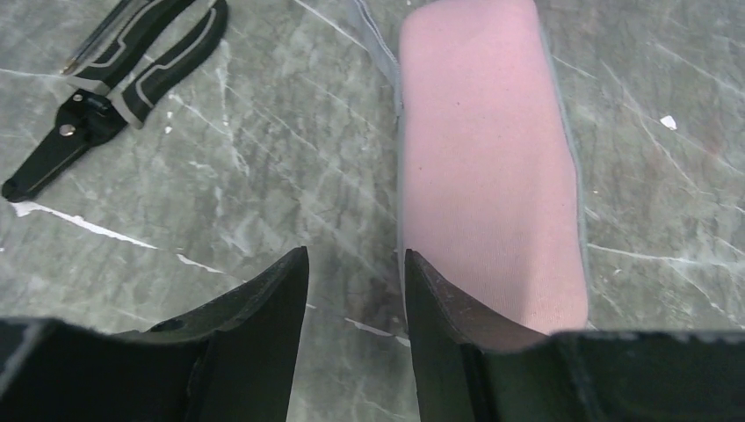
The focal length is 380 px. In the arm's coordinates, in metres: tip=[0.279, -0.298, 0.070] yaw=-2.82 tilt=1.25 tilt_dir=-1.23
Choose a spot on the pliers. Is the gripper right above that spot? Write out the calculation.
Pliers: pixel (94, 116)
Where the gripper would land: (364, 283)
Error right in the picture ≈ -0.165 m
Error up in the picture ≈ 0.097 m
Picture right, in the arm's axes = (cos(yaw), sin(yaw)) = (cos(-2.82), sin(-2.82)) = (-0.949, -0.316)
Picture up, in the arm's axes = (-sin(yaw), cos(yaw)) = (0.316, -0.949)
Move = error right × picture right + error up × picture up = -0.165 × (-0.949, -0.316) + 0.097 × (0.316, -0.949) = (0.187, -0.040) m
New position = tip + move = (0.279, -0.298) + (0.187, -0.040) = (0.466, -0.338) m
Length of the move = √(0.187² + (-0.040)²) = 0.191 m
Lined up (within 0.02 m)? 0.191 ≥ 0.02, so no
